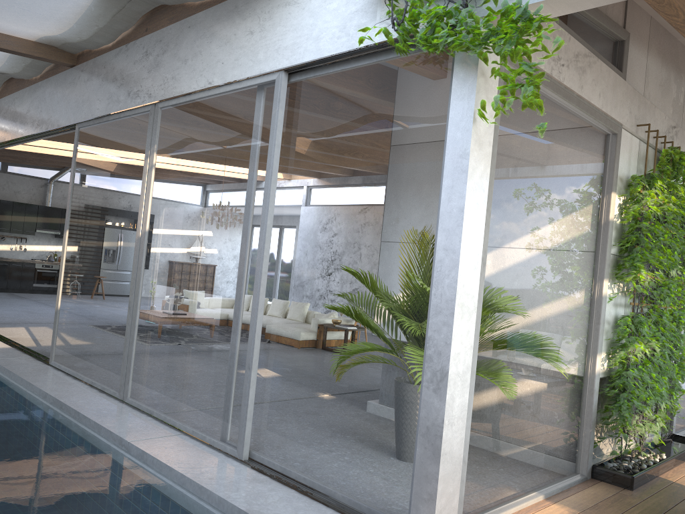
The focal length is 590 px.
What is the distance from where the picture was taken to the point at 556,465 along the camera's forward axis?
4077 millimetres

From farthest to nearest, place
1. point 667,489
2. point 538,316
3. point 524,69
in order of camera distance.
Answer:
point 667,489 → point 538,316 → point 524,69

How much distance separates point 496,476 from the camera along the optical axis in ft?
11.5

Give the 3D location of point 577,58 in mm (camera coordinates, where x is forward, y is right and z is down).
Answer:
(3832, 1519, -1281)

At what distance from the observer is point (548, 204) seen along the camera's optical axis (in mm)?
3774

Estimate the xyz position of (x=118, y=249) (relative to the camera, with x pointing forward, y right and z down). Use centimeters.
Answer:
(571, -215, -7)

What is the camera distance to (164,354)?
195 inches

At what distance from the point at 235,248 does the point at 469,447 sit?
7.10 ft

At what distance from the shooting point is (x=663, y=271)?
4986 mm

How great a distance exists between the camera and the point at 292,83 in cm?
421

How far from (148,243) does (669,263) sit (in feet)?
14.6

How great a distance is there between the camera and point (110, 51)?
621 centimetres

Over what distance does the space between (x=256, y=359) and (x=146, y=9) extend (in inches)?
142

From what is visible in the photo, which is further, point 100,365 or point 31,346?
point 31,346

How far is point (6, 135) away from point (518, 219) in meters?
7.85

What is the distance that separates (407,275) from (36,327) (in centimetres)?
807

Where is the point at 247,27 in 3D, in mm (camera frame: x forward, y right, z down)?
(4485, -716, -1737)

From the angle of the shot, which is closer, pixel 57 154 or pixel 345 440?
pixel 345 440

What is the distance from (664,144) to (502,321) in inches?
101

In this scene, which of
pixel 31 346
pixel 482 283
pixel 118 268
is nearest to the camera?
pixel 482 283

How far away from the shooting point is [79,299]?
20.5ft

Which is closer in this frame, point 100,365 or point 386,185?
point 386,185

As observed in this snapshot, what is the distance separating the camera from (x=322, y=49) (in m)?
3.86
